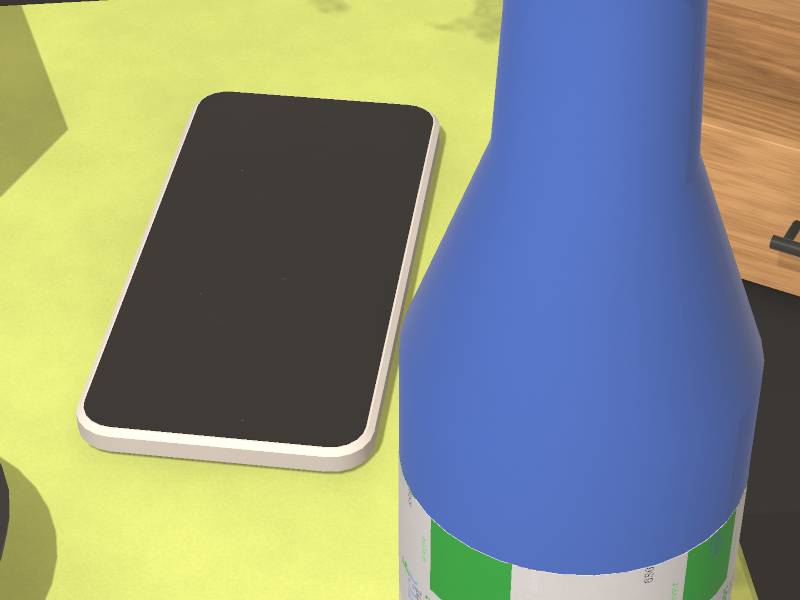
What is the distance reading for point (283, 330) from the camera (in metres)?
0.545

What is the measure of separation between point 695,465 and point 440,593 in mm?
53

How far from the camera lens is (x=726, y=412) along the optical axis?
32.2 cm

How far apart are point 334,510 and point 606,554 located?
0.603 feet

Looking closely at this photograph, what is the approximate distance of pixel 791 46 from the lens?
5.950ft

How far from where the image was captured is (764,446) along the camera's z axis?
4.946ft

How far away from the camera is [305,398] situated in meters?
0.524

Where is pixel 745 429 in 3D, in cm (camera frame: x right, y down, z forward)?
(5.5, 2.1, 33.0)

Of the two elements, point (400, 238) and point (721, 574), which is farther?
point (400, 238)

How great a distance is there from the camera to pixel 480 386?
317mm

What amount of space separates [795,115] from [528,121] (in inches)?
61.86

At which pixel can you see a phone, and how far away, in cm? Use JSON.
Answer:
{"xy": [267, 285], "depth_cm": 56.0}

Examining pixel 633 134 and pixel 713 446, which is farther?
pixel 713 446

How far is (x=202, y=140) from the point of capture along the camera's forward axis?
0.614 meters

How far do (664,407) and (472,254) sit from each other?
38 millimetres

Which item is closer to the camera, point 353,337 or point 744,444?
point 744,444

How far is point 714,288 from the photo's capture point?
1.035 feet

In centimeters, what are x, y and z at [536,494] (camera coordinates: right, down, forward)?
(2.1, 3.0, 32.0)
